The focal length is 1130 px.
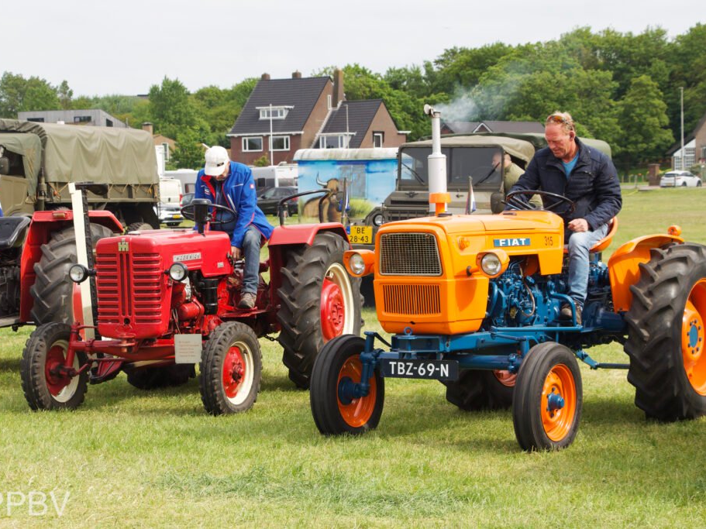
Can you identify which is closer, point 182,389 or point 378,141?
point 182,389

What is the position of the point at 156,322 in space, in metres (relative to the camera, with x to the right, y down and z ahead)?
(-1.39, 0.41, 7.98)

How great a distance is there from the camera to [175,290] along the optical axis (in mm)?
8206

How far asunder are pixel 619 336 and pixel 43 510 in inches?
159

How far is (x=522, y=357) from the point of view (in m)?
6.73

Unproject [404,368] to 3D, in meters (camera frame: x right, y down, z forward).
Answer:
(0.31, 0.63, 6.83)

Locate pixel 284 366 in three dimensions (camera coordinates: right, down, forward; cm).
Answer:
(-64, 94, 1045)

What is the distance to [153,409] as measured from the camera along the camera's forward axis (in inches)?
330

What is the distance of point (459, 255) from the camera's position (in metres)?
6.76

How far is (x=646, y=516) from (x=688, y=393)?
7.36ft

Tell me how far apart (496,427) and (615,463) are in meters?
1.27

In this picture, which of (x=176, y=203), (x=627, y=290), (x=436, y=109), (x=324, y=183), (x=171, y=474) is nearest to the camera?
(x=171, y=474)

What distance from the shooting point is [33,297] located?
32.0ft

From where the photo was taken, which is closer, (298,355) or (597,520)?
(597,520)

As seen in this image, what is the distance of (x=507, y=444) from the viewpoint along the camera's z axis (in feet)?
22.4

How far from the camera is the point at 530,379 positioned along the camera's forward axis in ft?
20.8

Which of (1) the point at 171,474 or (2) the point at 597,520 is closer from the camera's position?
(2) the point at 597,520

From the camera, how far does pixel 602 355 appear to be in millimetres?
10712

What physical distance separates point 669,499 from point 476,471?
107 cm

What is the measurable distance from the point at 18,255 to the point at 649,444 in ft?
21.0

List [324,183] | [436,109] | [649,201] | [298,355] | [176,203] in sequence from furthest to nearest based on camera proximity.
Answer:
[649,201], [176,203], [324,183], [436,109], [298,355]

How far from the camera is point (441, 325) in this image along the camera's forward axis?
674 centimetres

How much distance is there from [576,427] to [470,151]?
32.5 feet
